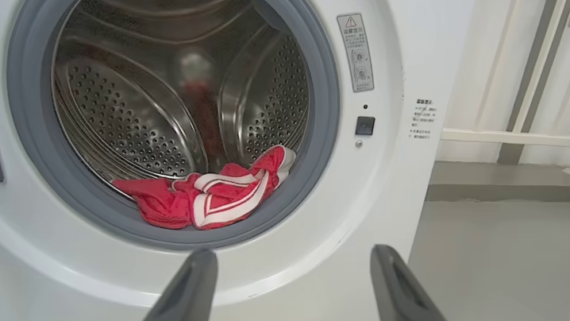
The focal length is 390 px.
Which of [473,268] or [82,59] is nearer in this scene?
[82,59]

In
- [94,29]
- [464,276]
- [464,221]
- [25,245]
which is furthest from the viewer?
[464,221]

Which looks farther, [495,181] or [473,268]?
[495,181]

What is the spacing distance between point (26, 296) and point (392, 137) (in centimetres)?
47.1

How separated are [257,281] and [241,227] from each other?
0.09 m

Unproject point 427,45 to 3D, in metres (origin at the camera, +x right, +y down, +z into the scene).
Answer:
(0.154, -0.122, 0.428)

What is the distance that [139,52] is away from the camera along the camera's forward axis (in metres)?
0.74

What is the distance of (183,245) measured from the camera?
476 millimetres

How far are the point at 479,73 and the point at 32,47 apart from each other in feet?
5.13

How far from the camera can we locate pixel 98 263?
0.47 metres

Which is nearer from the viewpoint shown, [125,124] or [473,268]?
[125,124]

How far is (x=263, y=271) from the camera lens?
509mm

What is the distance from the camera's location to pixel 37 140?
0.41 meters

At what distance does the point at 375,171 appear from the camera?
486 mm

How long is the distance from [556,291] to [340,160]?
2.879 ft

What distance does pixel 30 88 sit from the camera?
1.286 ft

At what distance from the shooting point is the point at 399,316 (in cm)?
7.4

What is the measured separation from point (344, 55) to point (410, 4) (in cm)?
8.2

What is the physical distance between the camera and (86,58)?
743 mm

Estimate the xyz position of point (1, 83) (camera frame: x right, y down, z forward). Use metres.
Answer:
(-0.270, -0.073, 0.390)

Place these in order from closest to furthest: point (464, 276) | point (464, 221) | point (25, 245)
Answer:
point (25, 245) → point (464, 276) → point (464, 221)

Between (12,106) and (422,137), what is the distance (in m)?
0.44

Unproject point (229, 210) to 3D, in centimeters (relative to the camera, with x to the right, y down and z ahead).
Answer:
(-7.0, 6.5, 49.6)
